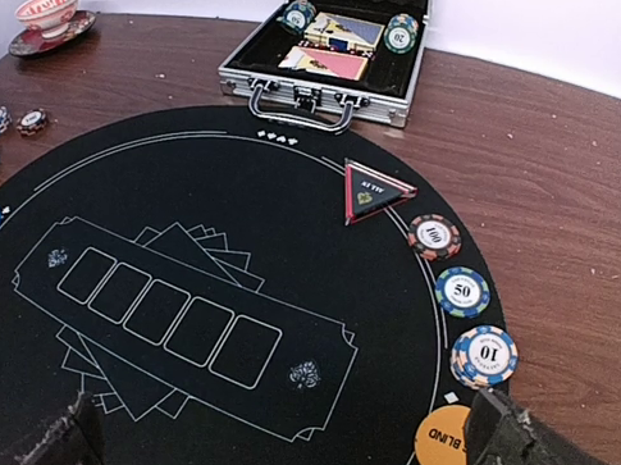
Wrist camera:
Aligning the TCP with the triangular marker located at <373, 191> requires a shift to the right.
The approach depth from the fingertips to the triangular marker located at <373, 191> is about 26.5 cm.
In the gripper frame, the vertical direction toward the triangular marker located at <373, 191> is down.
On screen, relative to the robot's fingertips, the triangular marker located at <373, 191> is higher.
